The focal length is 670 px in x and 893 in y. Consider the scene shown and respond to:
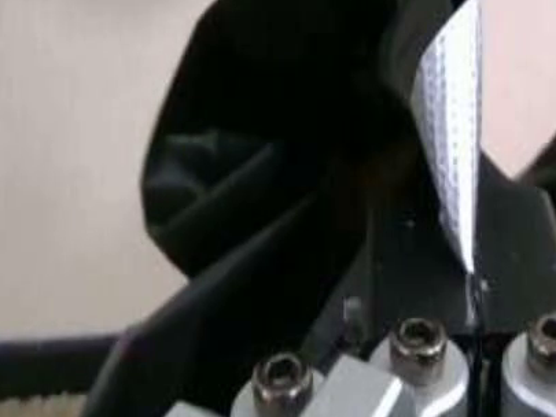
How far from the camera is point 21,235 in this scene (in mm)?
559

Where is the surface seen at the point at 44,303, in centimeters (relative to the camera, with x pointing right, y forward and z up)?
(-19.0, 59.9, -5.9)

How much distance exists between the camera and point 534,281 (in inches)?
4.58

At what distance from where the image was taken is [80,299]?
60.4 cm

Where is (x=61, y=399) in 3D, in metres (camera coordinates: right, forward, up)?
(-0.190, 0.647, -0.128)

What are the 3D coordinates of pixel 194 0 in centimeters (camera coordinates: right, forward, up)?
(-5.6, 47.8, 10.9)

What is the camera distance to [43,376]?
2.085 ft

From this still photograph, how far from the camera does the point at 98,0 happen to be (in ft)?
1.530

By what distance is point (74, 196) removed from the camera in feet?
1.795

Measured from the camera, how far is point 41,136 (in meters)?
0.514

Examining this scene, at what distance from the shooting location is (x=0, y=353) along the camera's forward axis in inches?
24.22

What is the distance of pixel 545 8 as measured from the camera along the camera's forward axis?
525 millimetres
